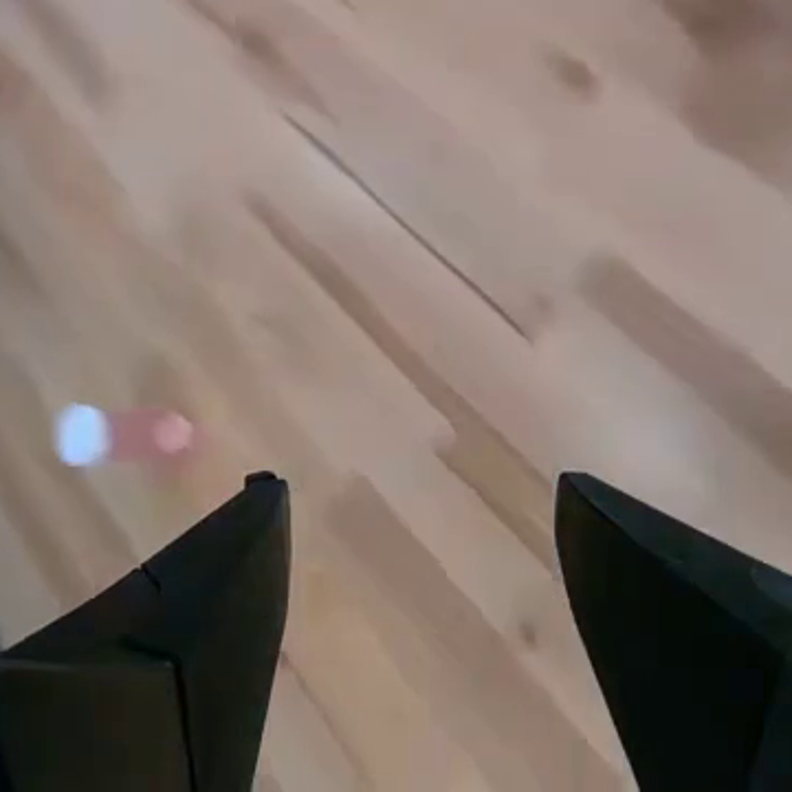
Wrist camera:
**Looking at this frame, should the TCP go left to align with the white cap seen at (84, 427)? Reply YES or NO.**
YES.

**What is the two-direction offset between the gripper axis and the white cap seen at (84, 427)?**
13.5 cm to the left, 6.8 cm down.

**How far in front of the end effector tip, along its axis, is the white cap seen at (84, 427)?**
18.6 cm.

